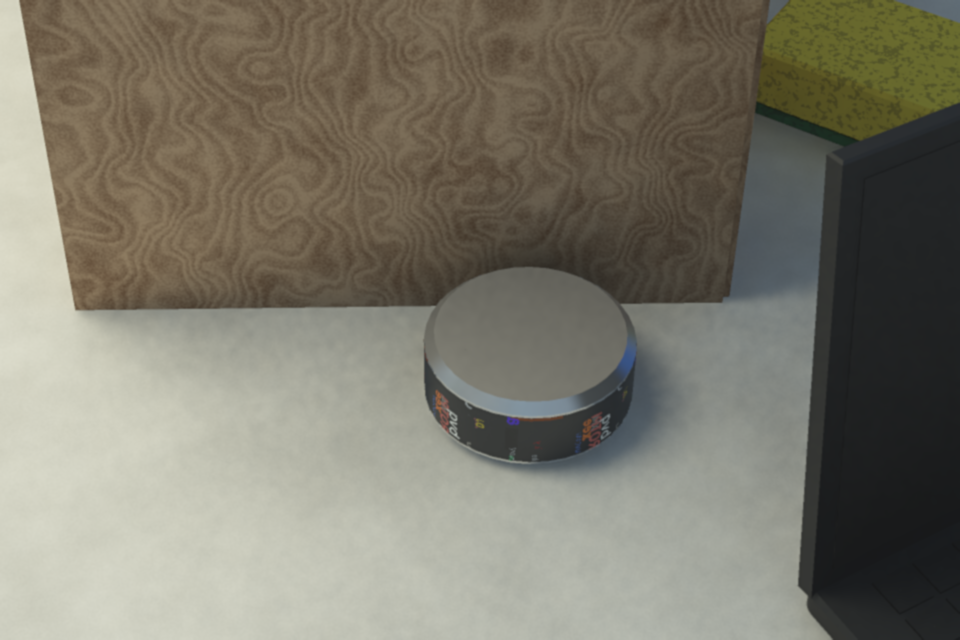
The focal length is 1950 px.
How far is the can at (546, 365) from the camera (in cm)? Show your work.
True size ≈ 8.3 cm
Edge pixels: (424, 365), (634, 365)
Size in the image = 634 − 424 = 210 px
Depth = focal length × true size / size in the image = 1950 × 8.3 / 210 = 77.1 cm
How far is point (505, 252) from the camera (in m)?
0.82
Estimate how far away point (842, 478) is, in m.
0.68
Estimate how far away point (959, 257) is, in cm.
65.2
